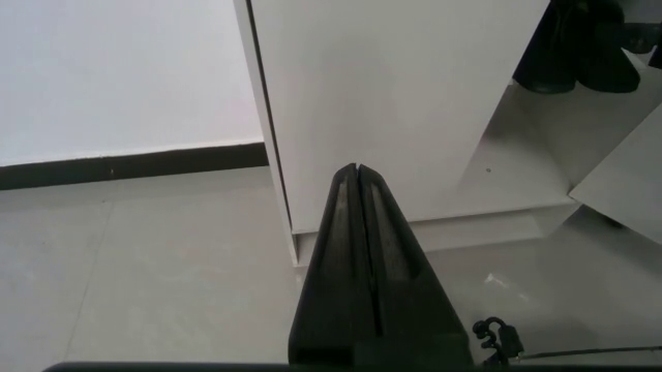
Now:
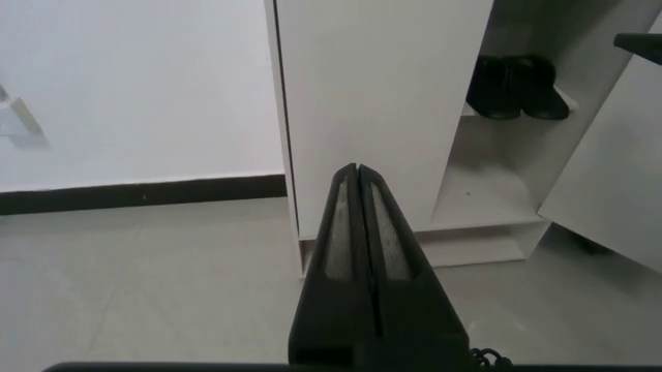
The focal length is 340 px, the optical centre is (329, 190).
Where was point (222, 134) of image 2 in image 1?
[195, 98]
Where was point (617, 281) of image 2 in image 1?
[643, 262]
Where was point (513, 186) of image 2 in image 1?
[542, 161]
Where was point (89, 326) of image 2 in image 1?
[60, 326]
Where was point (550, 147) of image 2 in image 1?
[598, 119]
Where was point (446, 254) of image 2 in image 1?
[461, 235]
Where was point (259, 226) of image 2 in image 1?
[246, 204]
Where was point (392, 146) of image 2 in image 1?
[406, 128]
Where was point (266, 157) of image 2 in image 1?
[250, 123]
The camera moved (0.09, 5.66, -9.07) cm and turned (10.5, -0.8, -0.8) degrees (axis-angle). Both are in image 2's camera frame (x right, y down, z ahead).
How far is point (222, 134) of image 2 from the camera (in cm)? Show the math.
Match in image 1: (195, 98)
Lens distortion: small
With the camera's turn undone = (195, 98) rotated by (-10.5, 0.8, 0.8) degrees = (205, 161)
Shift in y = 161 - 134 = 27 px
Pixels from centre = 161 - 190 = -29 px
Depth = (focal length * move down - pixels from centre * move ahead) / shift = (340 * 5.66 - (-29) * (-9.07)) / 27 = (1924.4 - 263.03) / 27 = 1661.37 / 27 = 61.5 cm
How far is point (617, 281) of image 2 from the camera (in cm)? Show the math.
Match in image 1: (643, 262)
Lens distortion: small
With the camera's turn undone = (643, 262) rotated by (-10.5, 0.8, 0.8) degrees = (670, 337)
Shift in y = 337 - 281 = 56 px
Pixels from centre = 337 - 190 = 147 px
Depth = (focal length * move down - pixels from centre * move ahead) / shift = (340 * 5.66 - 147 * (-9.07)) / 56 = (1924.4 - (-1333.29)) / 56 = 3257.69 / 56 = 58.2 cm
